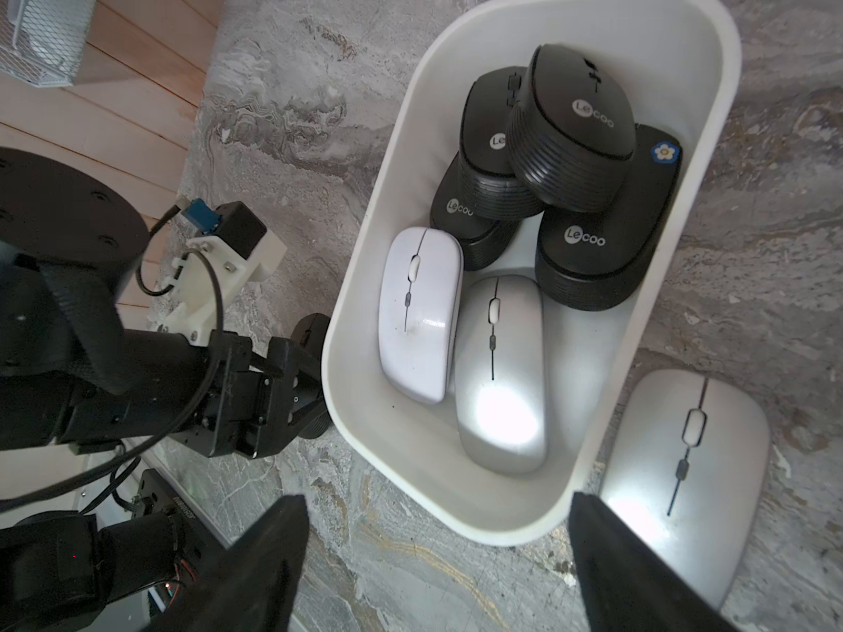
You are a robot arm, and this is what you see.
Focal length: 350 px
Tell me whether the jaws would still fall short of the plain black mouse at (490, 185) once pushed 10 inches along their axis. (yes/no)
No.
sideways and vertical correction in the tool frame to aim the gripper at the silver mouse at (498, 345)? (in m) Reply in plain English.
In gripper coordinates, pointing the fingers straight at the silver mouse at (498, 345) calls for a shift of 0.032 metres right and 0.021 metres down.
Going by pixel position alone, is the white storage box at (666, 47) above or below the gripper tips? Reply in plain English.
The white storage box at (666, 47) appears above the gripper tips in the picture.
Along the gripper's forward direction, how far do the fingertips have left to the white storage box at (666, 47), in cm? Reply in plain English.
To be level with the white storage box at (666, 47), the gripper must still advance 13.2 centimetres.
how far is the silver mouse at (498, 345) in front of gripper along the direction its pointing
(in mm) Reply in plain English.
Along the tool axis, the silver mouse at (498, 345) sits beyond the tool tip by 115 millimetres.
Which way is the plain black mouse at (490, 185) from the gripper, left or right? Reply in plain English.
Measured against the claw, the plain black mouse at (490, 185) lies right.
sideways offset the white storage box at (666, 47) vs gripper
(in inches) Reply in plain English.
The lateral offset of the white storage box at (666, 47) from the gripper fingertips is 4.0 inches right.
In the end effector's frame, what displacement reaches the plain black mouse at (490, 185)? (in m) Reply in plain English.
The TCP reaches the plain black mouse at (490, 185) after a tool-frame translation of 0.025 metres right, 0.060 metres up and 0.136 metres forward.
